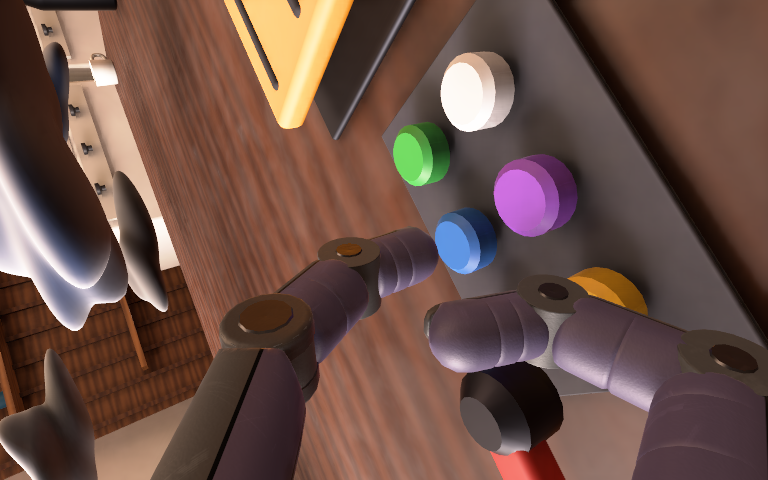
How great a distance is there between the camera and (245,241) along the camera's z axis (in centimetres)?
59.5

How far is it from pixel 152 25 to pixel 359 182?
631mm

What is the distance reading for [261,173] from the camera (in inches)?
18.12

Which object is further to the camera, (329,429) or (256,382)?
(329,429)

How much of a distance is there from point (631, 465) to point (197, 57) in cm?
58.8

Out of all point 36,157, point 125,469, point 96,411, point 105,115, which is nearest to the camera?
point 36,157

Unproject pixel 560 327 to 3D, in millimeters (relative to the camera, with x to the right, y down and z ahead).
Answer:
(39, 19, 95)

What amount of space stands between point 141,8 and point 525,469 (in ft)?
2.94

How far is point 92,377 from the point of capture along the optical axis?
114.96 inches

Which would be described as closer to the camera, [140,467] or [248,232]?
[248,232]

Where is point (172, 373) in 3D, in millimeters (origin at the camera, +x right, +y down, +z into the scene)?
(-1518, 958, 3116)

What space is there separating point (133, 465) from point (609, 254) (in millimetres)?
3808

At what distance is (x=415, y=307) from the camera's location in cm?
28.0

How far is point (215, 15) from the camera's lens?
44.3 centimetres

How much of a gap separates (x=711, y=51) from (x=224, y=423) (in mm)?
148

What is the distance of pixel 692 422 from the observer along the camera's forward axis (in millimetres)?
68

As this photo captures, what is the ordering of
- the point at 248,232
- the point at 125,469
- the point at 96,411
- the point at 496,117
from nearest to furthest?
the point at 496,117 < the point at 248,232 < the point at 96,411 < the point at 125,469

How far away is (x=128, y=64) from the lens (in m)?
1.06

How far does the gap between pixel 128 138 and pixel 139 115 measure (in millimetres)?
1236

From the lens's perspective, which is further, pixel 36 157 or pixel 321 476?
pixel 321 476

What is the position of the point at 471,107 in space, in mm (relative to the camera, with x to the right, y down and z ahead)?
(32, -48, 158)

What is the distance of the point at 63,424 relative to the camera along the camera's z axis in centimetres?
83.7

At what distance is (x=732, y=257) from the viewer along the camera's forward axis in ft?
0.42
